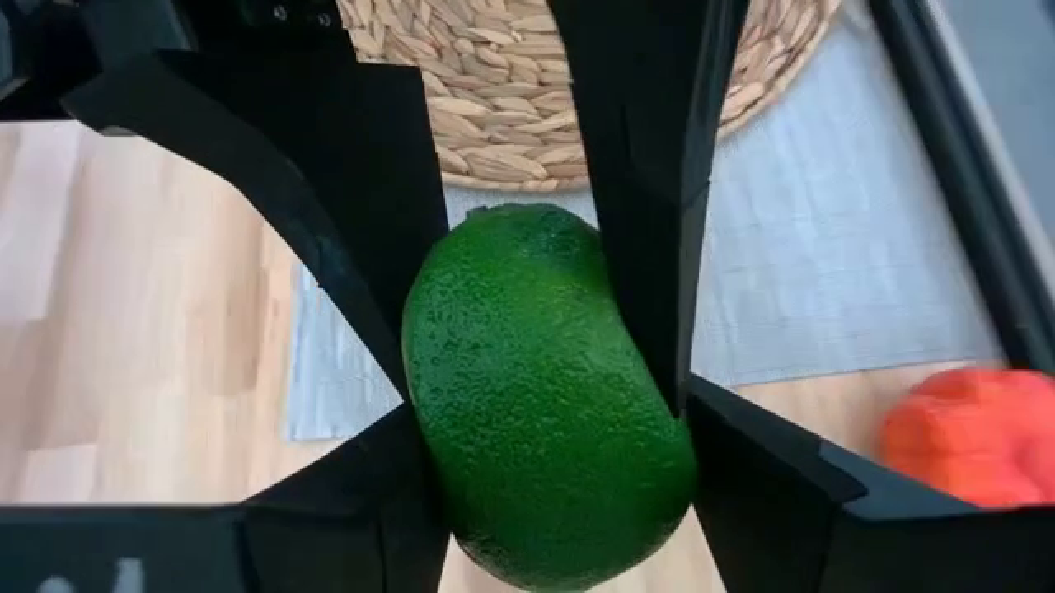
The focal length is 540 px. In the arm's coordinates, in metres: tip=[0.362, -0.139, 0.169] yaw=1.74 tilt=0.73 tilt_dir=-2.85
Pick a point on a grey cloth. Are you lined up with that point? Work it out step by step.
Grey cloth: pixel (836, 290)
Going straight down, the gripper lands at: (575, 391)
Offset right in the image ≈ 0.135 m
Offset up in the image ≈ 0.082 m
Image right, in the arm's axes = (cos(yaw), sin(yaw)) = (cos(1.74), sin(1.74)) = (-0.168, 0.986)
Image up, in the arm's axes = (-sin(yaw), cos(yaw)) = (-0.986, -0.168)
Move = offset right * image right + offset up * image up = 0.135 * (-0.168, 0.986) + 0.082 * (-0.986, -0.168) = (-0.104, 0.119) m
Goal = tip + move = (0.362, -0.139) + (-0.104, 0.119) = (0.258, -0.020) m
Length of the move = sqrt((-0.104)^2 + 0.119^2) = 0.158 m
Lined up (within 0.02 m)? 0.158 >= 0.02, so no
